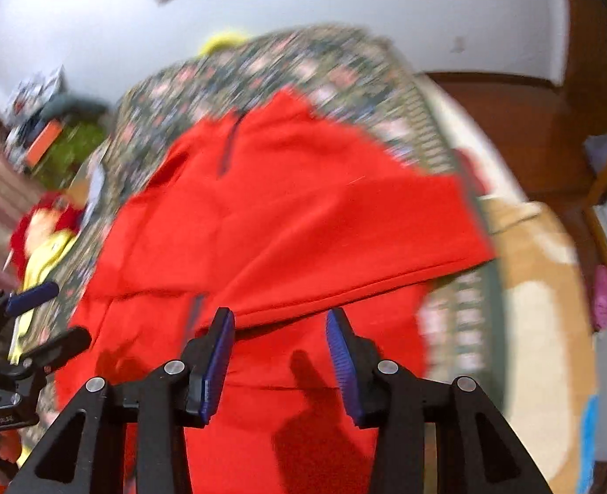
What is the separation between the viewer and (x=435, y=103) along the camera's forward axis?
15.47 inches

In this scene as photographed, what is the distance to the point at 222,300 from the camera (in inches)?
9.31

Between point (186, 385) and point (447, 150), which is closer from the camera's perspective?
point (186, 385)

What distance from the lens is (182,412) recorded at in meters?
0.061

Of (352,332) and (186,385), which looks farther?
(352,332)

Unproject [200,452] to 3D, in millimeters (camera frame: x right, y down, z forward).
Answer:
(-69, 145, 139)

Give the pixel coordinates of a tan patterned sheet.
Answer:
(539, 310)

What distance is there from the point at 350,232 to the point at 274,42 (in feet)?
1.902

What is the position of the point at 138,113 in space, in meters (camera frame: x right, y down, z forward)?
(-0.396, -0.332, 0.510)

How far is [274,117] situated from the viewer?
1.082 ft

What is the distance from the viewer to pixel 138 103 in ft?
1.699

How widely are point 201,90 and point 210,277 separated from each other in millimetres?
498

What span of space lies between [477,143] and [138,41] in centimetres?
156.7

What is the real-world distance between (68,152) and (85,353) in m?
1.469

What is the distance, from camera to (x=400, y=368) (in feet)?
0.251

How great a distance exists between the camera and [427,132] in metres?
0.343

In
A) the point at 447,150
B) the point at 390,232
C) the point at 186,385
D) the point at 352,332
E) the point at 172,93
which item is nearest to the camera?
the point at 186,385

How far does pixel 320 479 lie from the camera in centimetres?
12.6
